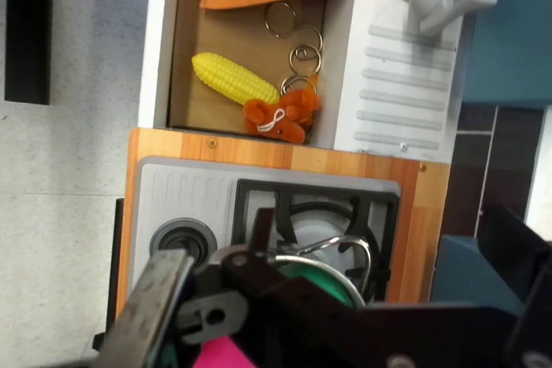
is the yellow corn cob over 7 centimeters wide
Answer: no
What's the biggest dimension of the yellow corn cob?
Answer: 9 centimeters
